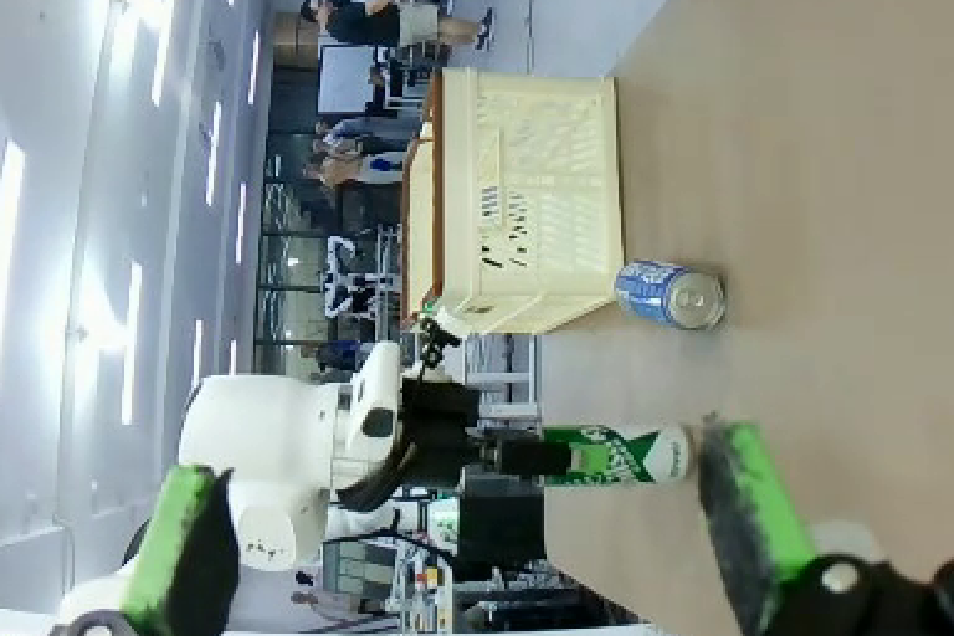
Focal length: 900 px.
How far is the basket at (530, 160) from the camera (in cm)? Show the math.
Real size ≈ 17.7 cm
Edges: (436, 202), (617, 202)
Size in the image = 617 - 436 = 181 px
Distance from the camera = focal length * real size / size in the image = 900 * 17.7 / 181 = 88.0 cm
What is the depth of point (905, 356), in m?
0.424
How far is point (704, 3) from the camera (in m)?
0.728
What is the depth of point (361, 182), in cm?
468.9
